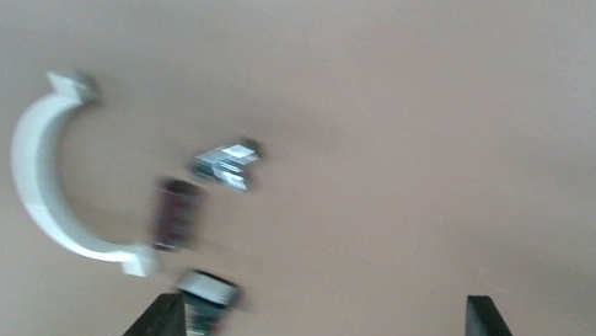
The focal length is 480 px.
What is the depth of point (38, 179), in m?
0.460
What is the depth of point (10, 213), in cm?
49.2
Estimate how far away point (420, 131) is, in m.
0.389
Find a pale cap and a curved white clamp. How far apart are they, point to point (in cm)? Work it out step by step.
Pale cap: pixel (210, 293), depth ≈ 43.4 cm
Curved white clamp: pixel (48, 177), depth ≈ 47.0 cm
Offset across the image ≈ 20.1 cm
Depth offset = 47.0 − 43.4 = 3.6 cm
Total distance = √(offset across the image² + depth offset²) = √(20.1² + 3.6²) = 20.4 cm
